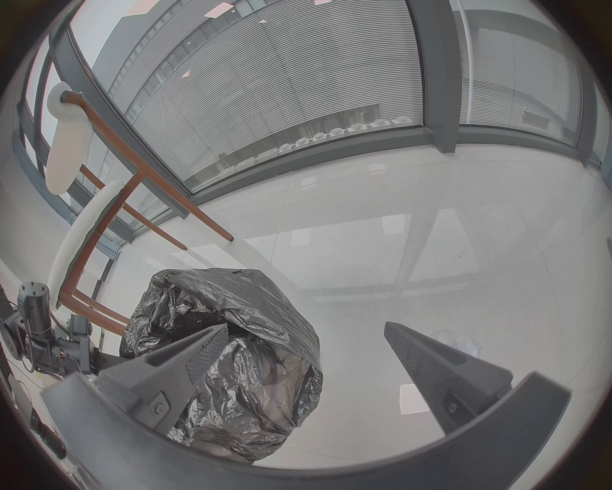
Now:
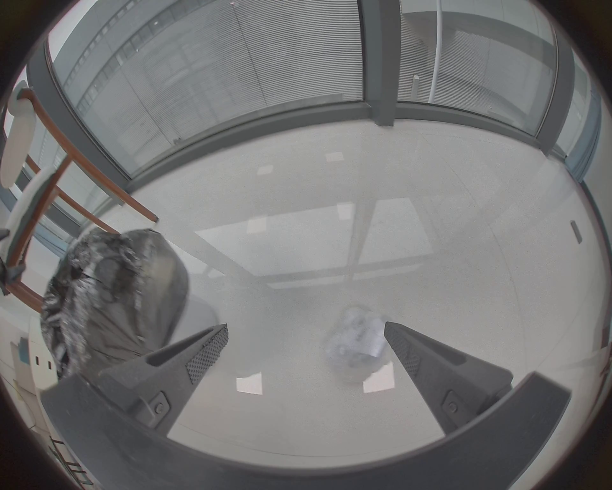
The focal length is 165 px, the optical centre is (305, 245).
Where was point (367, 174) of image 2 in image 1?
[442, 207]
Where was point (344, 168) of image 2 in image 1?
[420, 200]
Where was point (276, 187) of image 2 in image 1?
[360, 217]
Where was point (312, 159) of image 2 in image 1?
[388, 188]
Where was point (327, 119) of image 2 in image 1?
[391, 145]
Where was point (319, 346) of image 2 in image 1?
hidden
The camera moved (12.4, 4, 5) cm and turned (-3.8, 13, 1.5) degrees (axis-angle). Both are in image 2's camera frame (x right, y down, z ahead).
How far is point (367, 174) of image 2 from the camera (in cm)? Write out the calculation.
Match in image 1: (442, 207)
Lens distortion: too large to triangulate
Estimated depth ≈ 39.2 cm
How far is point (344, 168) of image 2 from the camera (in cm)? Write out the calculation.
Match in image 1: (420, 200)
Lens distortion: too large to triangulate
Estimated depth ≈ 41.6 cm
